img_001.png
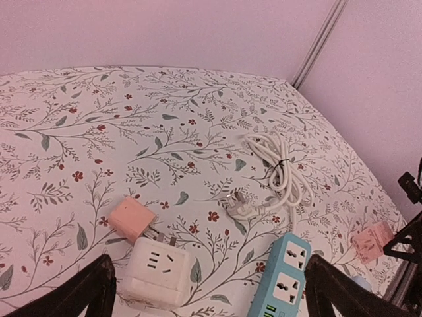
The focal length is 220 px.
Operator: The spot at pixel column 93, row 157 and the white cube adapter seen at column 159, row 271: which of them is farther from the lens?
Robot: Given the spot at pixel column 93, row 157 and the white cube adapter seen at column 159, row 271, the farther one from the lens is the spot at pixel column 93, row 157.
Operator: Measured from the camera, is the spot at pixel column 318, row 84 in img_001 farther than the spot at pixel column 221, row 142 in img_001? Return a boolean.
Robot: True
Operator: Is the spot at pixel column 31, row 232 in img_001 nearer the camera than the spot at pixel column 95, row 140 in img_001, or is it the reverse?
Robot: Comparing the spot at pixel column 31, row 232 in img_001 with the spot at pixel column 95, row 140 in img_001, the nearer to the camera is the spot at pixel column 31, row 232 in img_001.
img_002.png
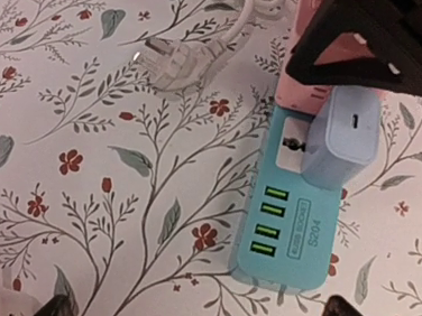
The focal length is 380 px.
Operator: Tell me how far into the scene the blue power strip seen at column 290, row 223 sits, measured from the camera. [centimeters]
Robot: The depth of the blue power strip seen at column 290, row 223 is 19.5 cm.
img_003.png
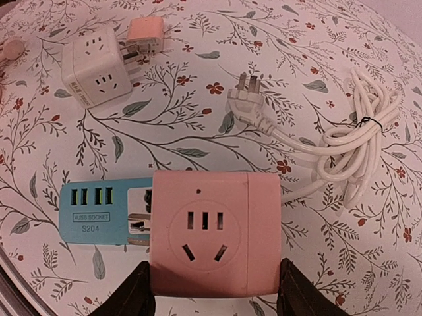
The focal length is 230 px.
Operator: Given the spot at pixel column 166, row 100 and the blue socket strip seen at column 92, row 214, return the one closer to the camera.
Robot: Measured from the camera, the closer of the spot at pixel column 166, row 100 and the blue socket strip seen at column 92, row 214 is the blue socket strip seen at column 92, row 214.
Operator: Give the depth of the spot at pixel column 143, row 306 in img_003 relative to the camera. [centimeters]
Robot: The picture puts the spot at pixel column 143, row 306 in img_003 at a depth of 7.9 cm.
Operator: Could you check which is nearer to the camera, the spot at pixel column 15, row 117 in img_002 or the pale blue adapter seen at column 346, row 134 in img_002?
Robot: Of the spot at pixel column 15, row 117 in img_002 and the pale blue adapter seen at column 346, row 134 in img_002, the one in front from the camera's view is the pale blue adapter seen at column 346, row 134 in img_002.
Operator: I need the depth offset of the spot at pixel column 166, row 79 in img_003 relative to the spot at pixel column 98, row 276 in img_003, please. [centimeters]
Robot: The spot at pixel column 166, row 79 in img_003 sits deeper in the scene than the spot at pixel column 98, row 276 in img_003, by 7.0 cm.
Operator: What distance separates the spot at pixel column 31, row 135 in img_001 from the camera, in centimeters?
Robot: The spot at pixel column 31, row 135 in img_001 is at a depth of 28.7 cm.
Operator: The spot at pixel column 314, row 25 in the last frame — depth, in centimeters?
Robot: The depth of the spot at pixel column 314, row 25 in the last frame is 28.1 cm.
